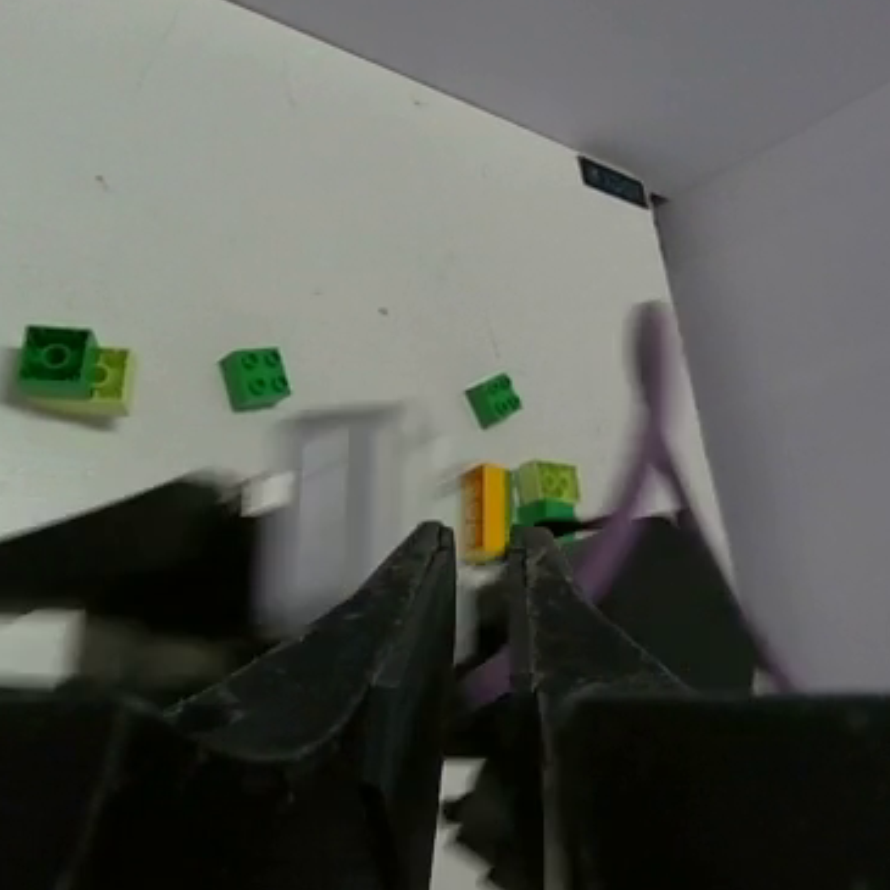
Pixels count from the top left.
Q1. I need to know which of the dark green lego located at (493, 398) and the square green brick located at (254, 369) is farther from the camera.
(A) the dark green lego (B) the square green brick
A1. A

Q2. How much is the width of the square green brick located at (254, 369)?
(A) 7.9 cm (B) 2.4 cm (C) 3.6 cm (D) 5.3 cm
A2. C

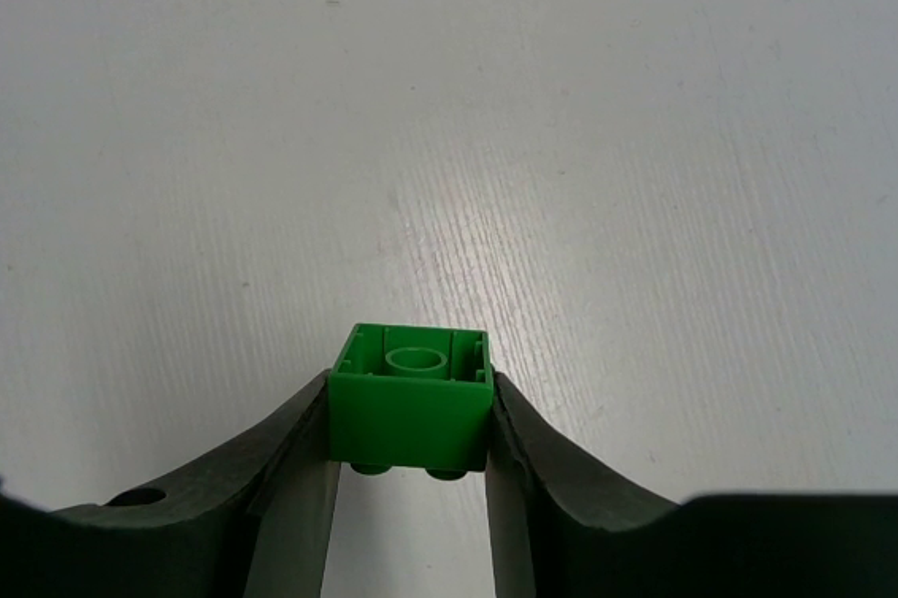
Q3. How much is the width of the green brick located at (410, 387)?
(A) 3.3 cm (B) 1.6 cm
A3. A

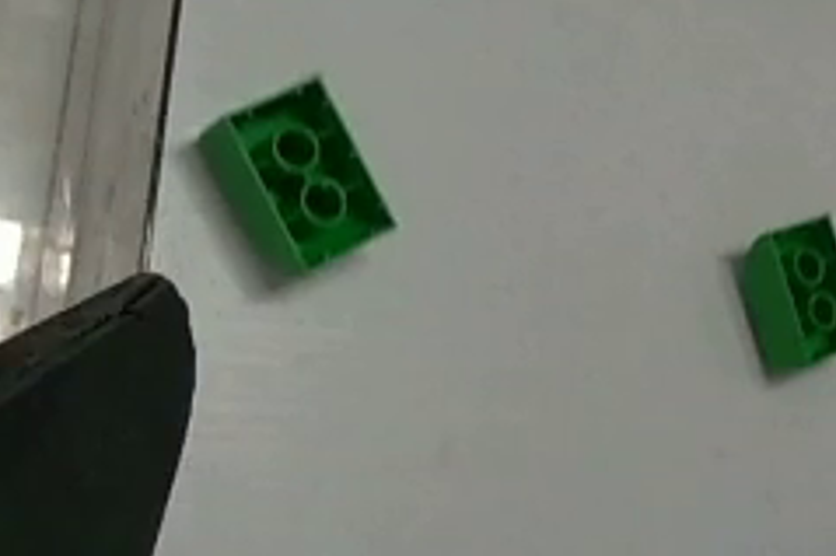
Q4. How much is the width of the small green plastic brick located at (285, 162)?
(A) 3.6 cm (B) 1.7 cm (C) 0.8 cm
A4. A

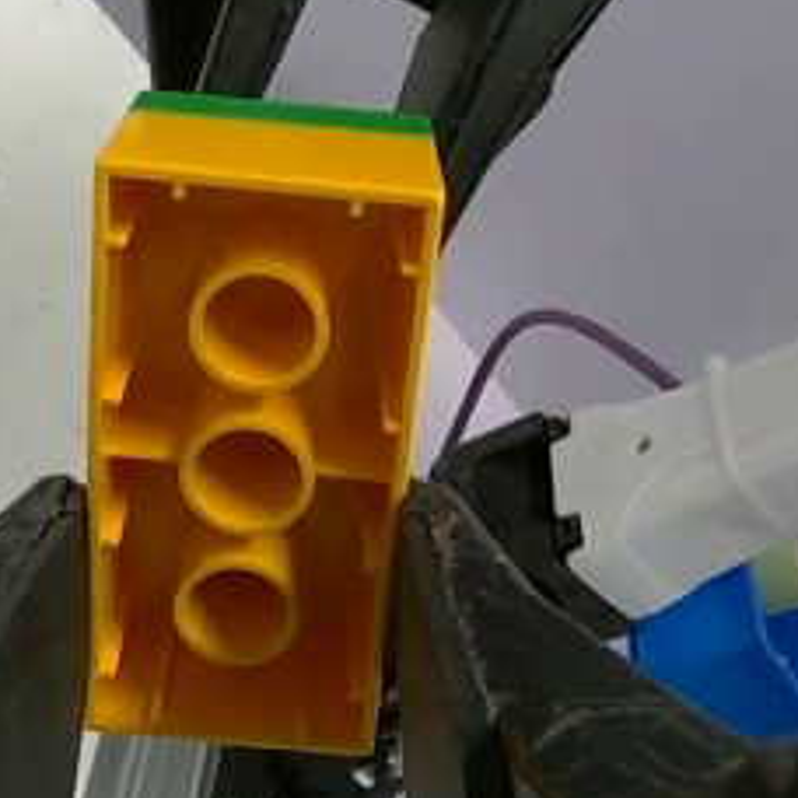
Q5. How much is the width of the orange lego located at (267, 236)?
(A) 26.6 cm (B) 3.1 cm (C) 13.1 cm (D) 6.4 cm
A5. B

